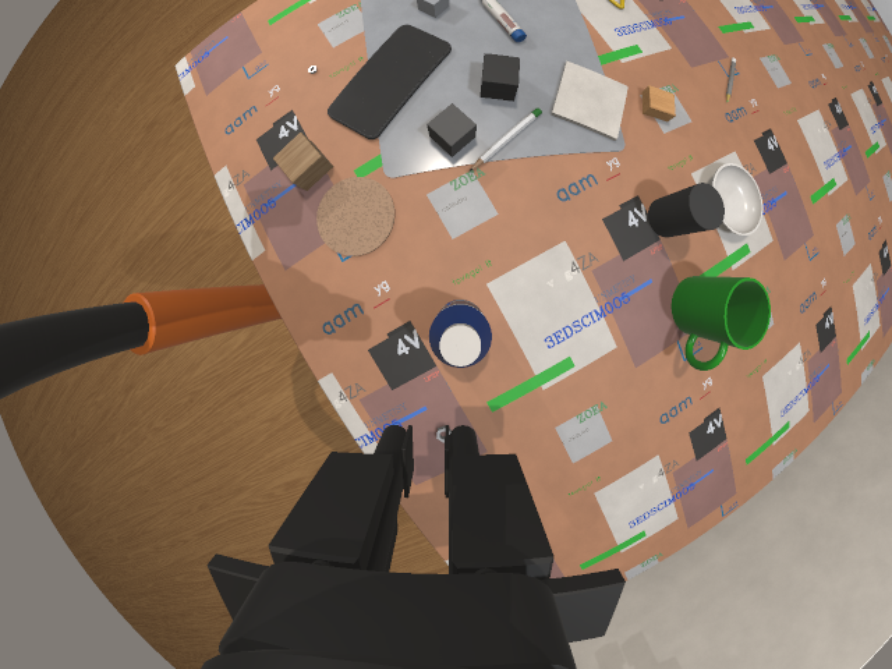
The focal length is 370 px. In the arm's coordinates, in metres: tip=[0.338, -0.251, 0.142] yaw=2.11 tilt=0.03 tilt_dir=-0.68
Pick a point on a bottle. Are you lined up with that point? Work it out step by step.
Bottle: pixel (460, 336)
Spot straight below the gripper: (447, 350)
Gap right in the picture ≈ 0.015 m
Gap up in the picture ≈ 0.037 m
Picture right, in the arm's axes = (cos(yaw), sin(yaw)) = (cos(2.11), sin(2.11)) = (-0.513, 0.858)
Picture up, in the arm's axes = (-sin(yaw), cos(yaw)) = (-0.858, -0.513)
Move = gap right · picture right + gap up · picture up = 0.015 · (-0.513, 0.858) + 0.037 · (-0.858, -0.513) = (-0.039, -0.006) m
New position = tip + move = (0.338, -0.251) + (-0.039, -0.006) = (0.299, -0.257) m
Length of the move = √((-0.039)² + (-0.006)²) = 0.039 m
Lined up (within 0.02 m)? 0.039 ≥ 0.02, so no
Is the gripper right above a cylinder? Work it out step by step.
Cylinder: pixel (687, 211)
Spot straight below the gripper: (447, 350)
Gap right in the picture ≈ 0.238 m
Gap up in the picture ≈ 0.151 m
Picture right, in the arm's axes = (cos(yaw), sin(yaw)) = (cos(2.11), sin(2.11)) = (-0.513, 0.858)
Picture up, in the arm's axes = (-sin(yaw), cos(yaw)) = (-0.858, -0.513)
Move = gap right · picture right + gap up · picture up = 0.238 · (-0.513, 0.858) + 0.151 · (-0.858, -0.513) = (-0.252, 0.127) m
New position = tip + move = (0.338, -0.251) + (-0.252, 0.127) = (0.086, -0.124) m
Length of the move = √((-0.252)² + 0.127²) = 0.282 m
Lined up (within 0.02 m)? 0.282 ≥ 0.02, so no
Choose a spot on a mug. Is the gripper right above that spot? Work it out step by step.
Mug: pixel (707, 314)
Spot straight below the gripper: (447, 350)
Gap right in the picture ≈ 0.271 m
Gap up in the picture ≈ 0.050 m
Picture right, in the arm's axes = (cos(yaw), sin(yaw)) = (cos(2.11), sin(2.11)) = (-0.513, 0.858)
Picture up, in the arm's axes = (-sin(yaw), cos(yaw)) = (-0.858, -0.513)
Move = gap right · picture right + gap up · picture up = 0.271 · (-0.513, 0.858) + 0.050 · (-0.858, -0.513) = (-0.182, 0.207) m
New position = tip + move = (0.338, -0.251) + (-0.182, 0.207) = (0.156, -0.044) m
Length of the move = √((-0.182)² + 0.207²) = 0.276 m
Lined up (within 0.02 m)? 0.276 ≥ 0.02, so no
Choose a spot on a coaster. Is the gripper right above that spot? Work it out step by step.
Coaster: pixel (356, 216)
Spot straight below the gripper: (447, 350)
Gap right in the picture ≈ -0.099 m
Gap up in the picture ≈ 0.150 m
Picture right, in the arm's axes = (cos(yaw), sin(yaw)) = (cos(2.11), sin(2.11)) = (-0.513, 0.858)
Picture up, in the arm's axes = (-sin(yaw), cos(yaw)) = (-0.858, -0.513)
Move = gap right · picture right + gap up · picture up = -0.099 · (-0.513, 0.858) + 0.150 · (-0.858, -0.513) = (-0.078, -0.162) m
New position = tip + move = (0.338, -0.251) + (-0.078, -0.162) = (0.260, -0.413) m
Length of the move = √((-0.078)² + (-0.162)²) = 0.180 m
Lined up (within 0.02 m)? 0.180 ≥ 0.02, so no
